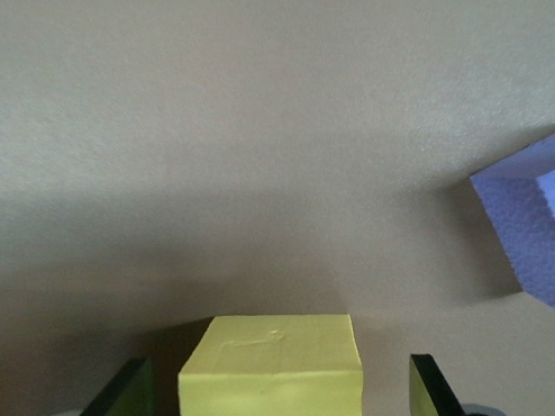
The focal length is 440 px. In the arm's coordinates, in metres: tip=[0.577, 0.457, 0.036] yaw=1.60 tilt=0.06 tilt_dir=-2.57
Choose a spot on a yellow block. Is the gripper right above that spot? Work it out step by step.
Yellow block: at (271, 383)
Where the gripper would land: (281, 363)
Gap right in the image: about -0.001 m
Gap up in the image: about 0.006 m (as if seen from straight overhead; perspective puts the point's pixel below the landing spot)
Image right, in the arm's axes = (cos(yaw), sin(yaw)) = (cos(1.60), sin(1.60)) = (-0.029, 1.000)
Image up, in the arm's axes = (-sin(yaw), cos(yaw)) = (-1.000, -0.029)
Move = gap right * image right + gap up * image up = -0.001 * (-0.029, 1.000) + 0.006 * (-1.000, -0.029) = (-0.006, -0.001) m
Target = tip + move = (0.577, 0.457) + (-0.006, -0.001) = (0.571, 0.456) m
Length of the move = sqrt((-0.006)^2 + (-0.001)^2) = 0.006 m
Lined up (within 0.02 m)? 0.006 < 0.02, so yes
